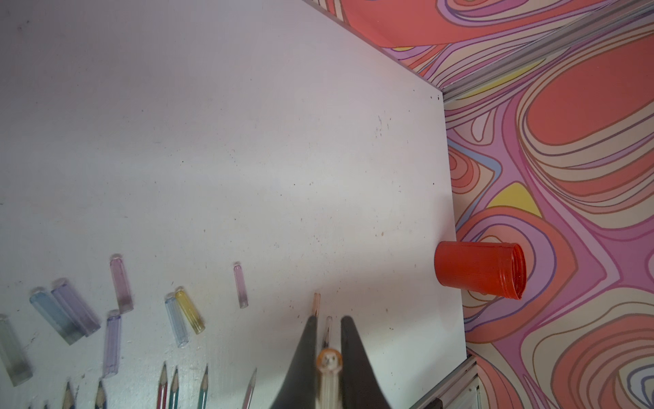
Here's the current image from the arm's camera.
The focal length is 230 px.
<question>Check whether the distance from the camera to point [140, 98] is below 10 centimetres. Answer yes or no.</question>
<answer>No.</answer>
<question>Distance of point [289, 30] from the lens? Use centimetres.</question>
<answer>37 centimetres.</answer>
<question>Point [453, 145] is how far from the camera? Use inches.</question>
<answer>28 inches.</answer>
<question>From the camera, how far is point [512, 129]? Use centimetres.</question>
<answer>59 centimetres.</answer>
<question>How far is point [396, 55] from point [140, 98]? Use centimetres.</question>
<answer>56 centimetres.</answer>
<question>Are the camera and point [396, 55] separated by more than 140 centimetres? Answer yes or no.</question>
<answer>No.</answer>
